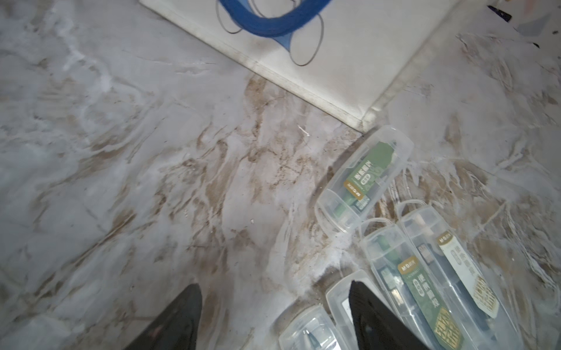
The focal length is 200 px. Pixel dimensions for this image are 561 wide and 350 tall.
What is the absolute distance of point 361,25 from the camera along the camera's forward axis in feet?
0.525

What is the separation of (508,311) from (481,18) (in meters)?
0.452

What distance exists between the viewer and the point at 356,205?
183mm

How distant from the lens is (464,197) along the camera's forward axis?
22.5 centimetres

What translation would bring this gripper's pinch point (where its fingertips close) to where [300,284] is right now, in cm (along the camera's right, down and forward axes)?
(2.0, 3.1, 7.3)

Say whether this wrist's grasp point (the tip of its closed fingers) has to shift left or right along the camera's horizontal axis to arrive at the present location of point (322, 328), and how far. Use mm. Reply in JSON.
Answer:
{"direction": "right", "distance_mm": 36}

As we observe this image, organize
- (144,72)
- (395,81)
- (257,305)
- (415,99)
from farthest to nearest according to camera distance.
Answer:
(415,99), (144,72), (395,81), (257,305)

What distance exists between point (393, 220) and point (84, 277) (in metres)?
0.270

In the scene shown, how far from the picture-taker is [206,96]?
214 millimetres

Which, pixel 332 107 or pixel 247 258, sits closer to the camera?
pixel 247 258

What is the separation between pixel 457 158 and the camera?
0.241 m

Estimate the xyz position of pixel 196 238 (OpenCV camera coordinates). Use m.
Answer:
(-0.069, 0.045, 0.167)

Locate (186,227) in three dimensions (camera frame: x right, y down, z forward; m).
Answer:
(-0.077, 0.036, 0.169)

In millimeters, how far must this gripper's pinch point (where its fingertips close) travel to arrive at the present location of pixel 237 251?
81

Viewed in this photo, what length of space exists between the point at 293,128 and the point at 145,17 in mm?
221

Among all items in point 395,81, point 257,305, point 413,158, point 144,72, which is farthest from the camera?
point 413,158

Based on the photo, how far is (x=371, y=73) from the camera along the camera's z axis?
0.185 meters

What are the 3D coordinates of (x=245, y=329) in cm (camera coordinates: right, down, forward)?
(-2.4, 10.6, 15.2)

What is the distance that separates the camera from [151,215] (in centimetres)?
16.8

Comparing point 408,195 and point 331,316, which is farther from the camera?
point 408,195

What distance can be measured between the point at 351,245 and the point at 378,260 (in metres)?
0.025

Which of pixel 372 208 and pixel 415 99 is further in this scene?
pixel 415 99

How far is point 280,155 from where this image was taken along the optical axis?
205mm

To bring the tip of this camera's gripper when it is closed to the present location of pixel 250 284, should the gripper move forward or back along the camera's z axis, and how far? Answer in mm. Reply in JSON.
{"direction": "forward", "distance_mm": 67}

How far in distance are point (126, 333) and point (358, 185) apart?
0.216 m

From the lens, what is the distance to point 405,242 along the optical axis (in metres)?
0.185

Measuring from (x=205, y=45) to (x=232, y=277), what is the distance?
0.245 metres
